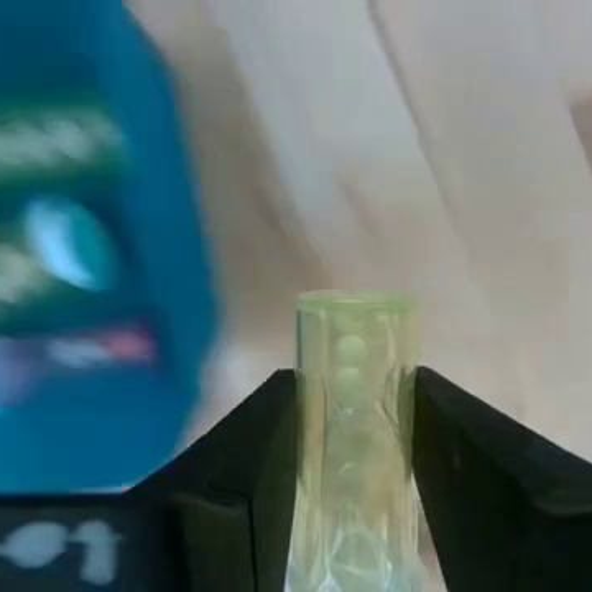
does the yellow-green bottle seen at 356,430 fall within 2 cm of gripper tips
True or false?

true

